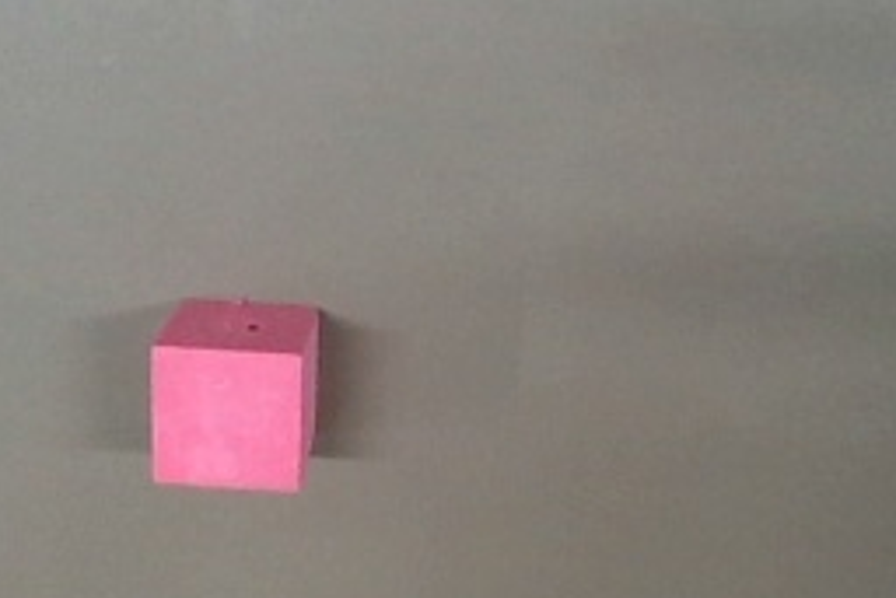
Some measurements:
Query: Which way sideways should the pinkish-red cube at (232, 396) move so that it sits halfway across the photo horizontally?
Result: Right
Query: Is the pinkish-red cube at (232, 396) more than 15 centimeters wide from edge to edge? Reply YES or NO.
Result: NO
